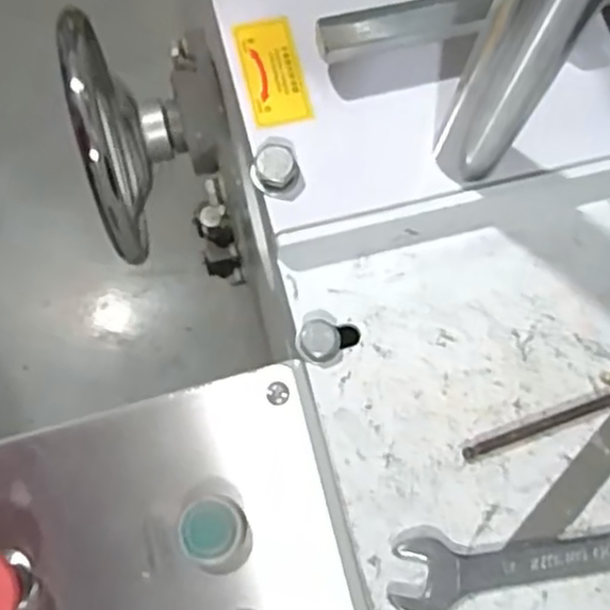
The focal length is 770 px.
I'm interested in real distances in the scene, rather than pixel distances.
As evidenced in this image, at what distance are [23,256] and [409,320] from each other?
86.0 centimetres

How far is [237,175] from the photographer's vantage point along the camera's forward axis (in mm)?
539

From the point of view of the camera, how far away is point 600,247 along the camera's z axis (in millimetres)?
389

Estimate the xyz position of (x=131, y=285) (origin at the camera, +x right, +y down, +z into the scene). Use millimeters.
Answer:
(-244, -29, 1105)

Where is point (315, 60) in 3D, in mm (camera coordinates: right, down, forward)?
(6, -127, 395)

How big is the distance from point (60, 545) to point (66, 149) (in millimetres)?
942

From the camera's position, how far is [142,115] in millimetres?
555

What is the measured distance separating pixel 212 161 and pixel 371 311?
0.236 m

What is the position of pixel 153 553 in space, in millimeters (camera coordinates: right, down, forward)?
(-69, 113, 358)

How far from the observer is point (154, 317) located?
108.9cm

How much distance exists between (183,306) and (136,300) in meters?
0.066

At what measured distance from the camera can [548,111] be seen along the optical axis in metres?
0.387

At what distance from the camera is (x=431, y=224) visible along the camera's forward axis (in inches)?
15.25

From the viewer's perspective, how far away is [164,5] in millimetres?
1288

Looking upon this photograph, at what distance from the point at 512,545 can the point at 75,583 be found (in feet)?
0.664

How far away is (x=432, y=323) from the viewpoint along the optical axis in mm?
375

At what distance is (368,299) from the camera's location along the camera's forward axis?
1.236ft

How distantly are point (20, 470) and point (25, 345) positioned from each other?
2.360ft
